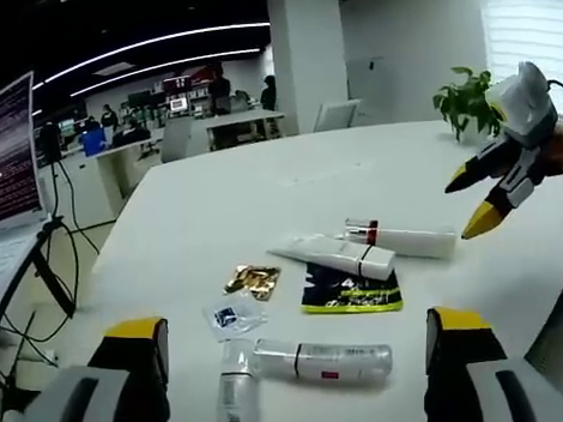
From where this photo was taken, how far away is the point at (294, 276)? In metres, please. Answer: The depth is 0.339 m.
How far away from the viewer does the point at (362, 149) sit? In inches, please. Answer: That's 34.2 in.
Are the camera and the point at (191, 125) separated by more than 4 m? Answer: no
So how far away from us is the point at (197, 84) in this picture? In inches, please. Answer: I'd estimate 181.4 in.
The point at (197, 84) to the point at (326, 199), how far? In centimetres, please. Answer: roughly 518.2 cm
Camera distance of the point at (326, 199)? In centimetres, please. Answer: Depth: 53.4 cm.
